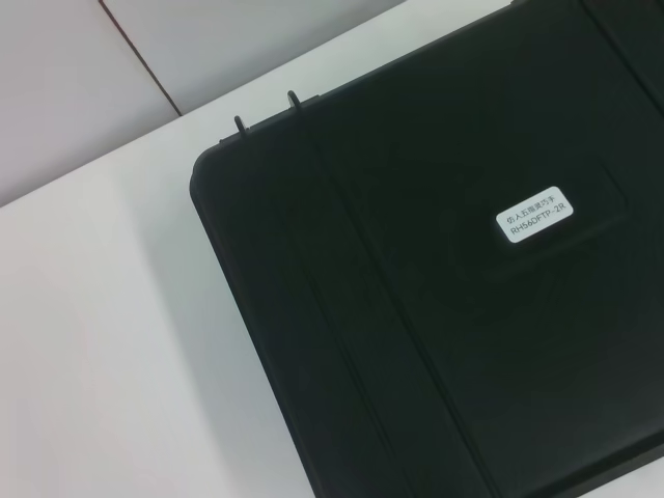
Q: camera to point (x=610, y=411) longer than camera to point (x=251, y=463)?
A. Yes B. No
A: B
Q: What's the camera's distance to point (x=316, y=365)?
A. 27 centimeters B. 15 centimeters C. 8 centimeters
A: A
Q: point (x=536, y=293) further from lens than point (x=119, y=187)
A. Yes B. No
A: B
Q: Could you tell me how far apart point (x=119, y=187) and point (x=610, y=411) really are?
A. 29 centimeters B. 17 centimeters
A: A
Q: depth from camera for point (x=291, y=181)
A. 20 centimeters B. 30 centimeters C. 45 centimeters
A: B
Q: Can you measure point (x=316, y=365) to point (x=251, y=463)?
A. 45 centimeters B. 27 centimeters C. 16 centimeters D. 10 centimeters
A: D
